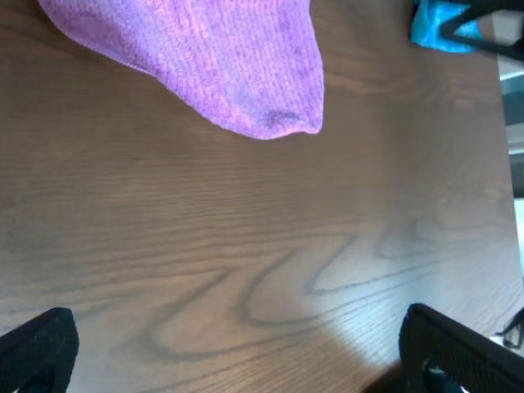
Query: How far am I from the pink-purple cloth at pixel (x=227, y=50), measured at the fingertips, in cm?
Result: Something like 29.8 cm.
